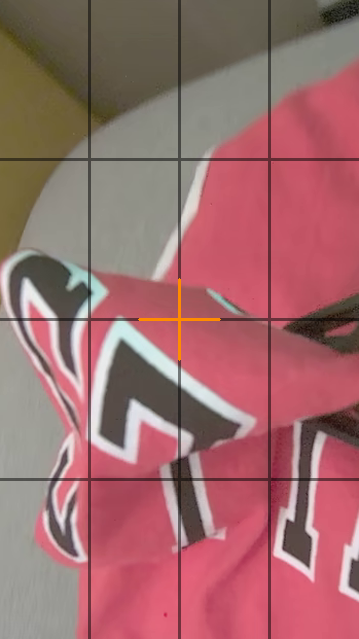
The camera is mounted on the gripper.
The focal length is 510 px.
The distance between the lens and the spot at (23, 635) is 260 mm.
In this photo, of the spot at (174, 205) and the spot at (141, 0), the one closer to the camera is the spot at (174, 205).
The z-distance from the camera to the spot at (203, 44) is 551 mm.
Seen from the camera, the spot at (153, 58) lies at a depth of 564 mm.
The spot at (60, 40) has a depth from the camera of 555 mm.
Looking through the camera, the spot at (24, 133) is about 505 mm away.
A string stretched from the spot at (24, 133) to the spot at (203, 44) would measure 205 mm.
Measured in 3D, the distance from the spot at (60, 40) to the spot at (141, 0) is 94 mm.
